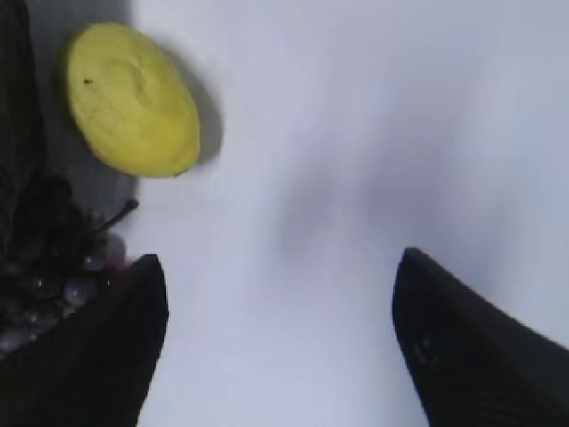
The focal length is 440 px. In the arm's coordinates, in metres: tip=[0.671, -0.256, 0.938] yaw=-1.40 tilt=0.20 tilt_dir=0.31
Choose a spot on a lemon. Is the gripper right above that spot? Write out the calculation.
Lemon: pixel (132, 100)
Where the gripper would land: (284, 182)
Gap right in the image ≈ -0.067 m
Gap up in the image ≈ 0.050 m
Image right, in the arm's axes = (cos(yaw), sin(yaw)) = (cos(-1.40), sin(-1.40)) = (0.170, -0.985)
Image up, in the arm's axes = (-sin(yaw), cos(yaw)) = (0.985, 0.170)
Move = gap right × image right + gap up × image up = -0.067 × (0.170, -0.985) + 0.050 × (0.985, 0.170) = (0.038, 0.074) m
Target = tip + move = (0.671, -0.256) + (0.038, 0.074) = (0.709, -0.182) m
Distance to move = √(0.038² + 0.074²) = 0.083 m
Lined up (within 0.02 m)? 0.083 ≥ 0.02, so no
